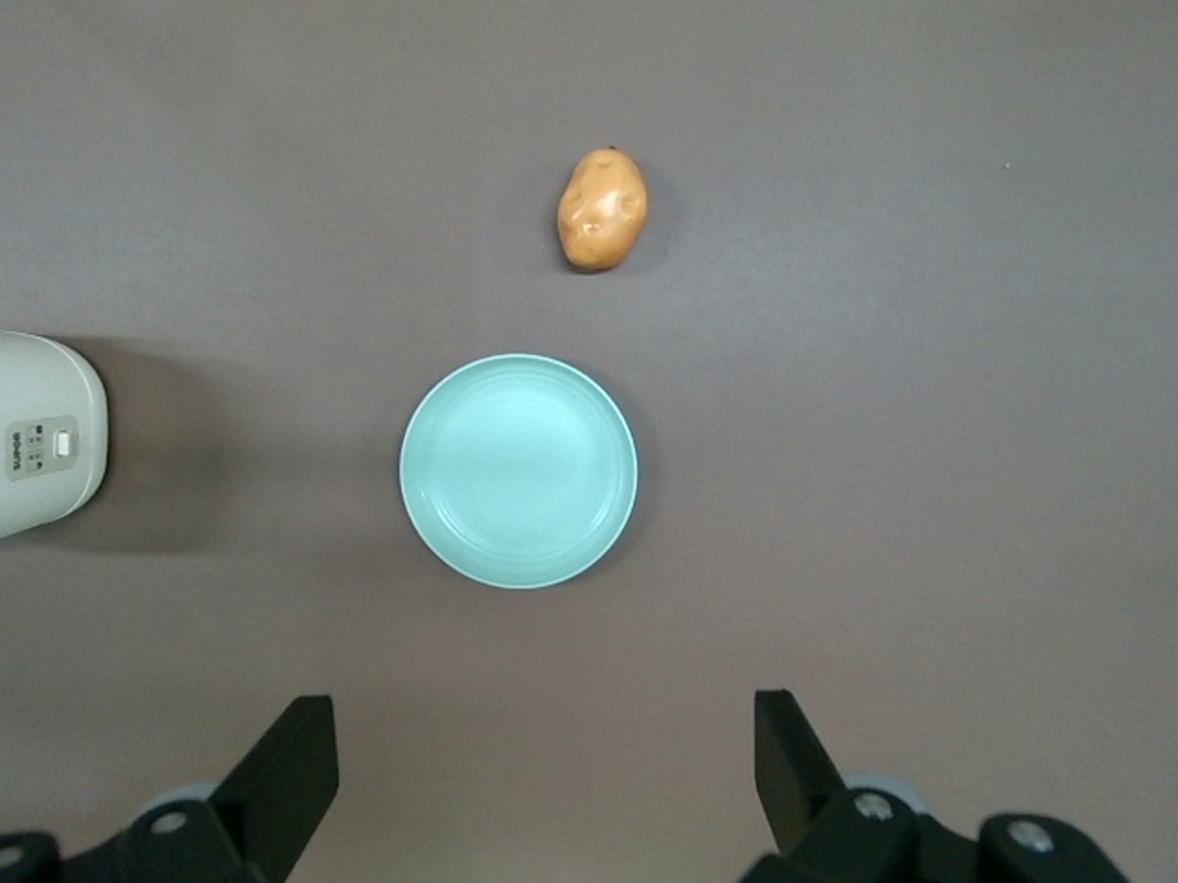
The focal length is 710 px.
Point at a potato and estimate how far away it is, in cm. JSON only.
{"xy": [602, 208], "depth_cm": 53.5}
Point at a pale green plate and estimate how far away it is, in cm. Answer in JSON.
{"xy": [519, 471], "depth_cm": 60.6}
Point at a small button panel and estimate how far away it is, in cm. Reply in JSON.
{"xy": [41, 447], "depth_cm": 52.5}
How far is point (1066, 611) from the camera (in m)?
0.625
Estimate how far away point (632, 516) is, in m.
0.619
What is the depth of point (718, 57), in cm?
57.2
